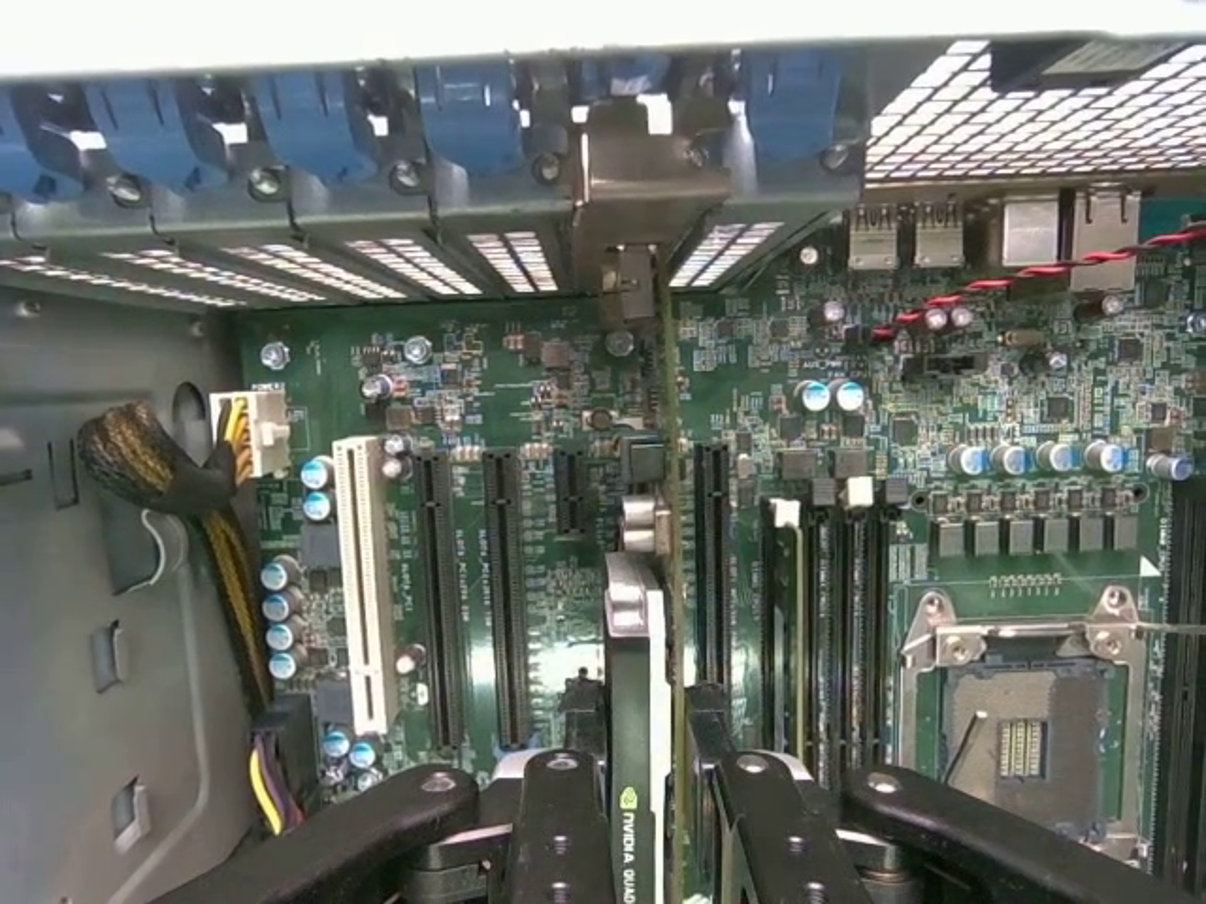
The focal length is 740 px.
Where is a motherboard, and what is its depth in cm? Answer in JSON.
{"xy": [918, 509], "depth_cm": 22.2}
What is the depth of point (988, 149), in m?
0.152
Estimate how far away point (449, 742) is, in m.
0.227
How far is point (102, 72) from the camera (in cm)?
6.5
